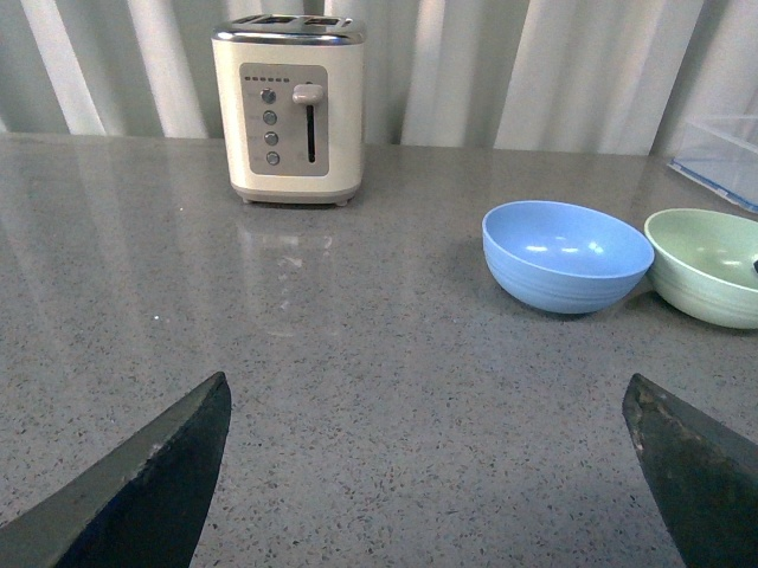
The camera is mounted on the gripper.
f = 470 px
the green bowl @ (695, 283) left/right from fingers ... 231mm to the right
the blue bowl @ (566, 259) along-axis offset from the gripper tips ... 311mm
the blue bowl @ (566, 259) sideways correction ... 164mm to the right
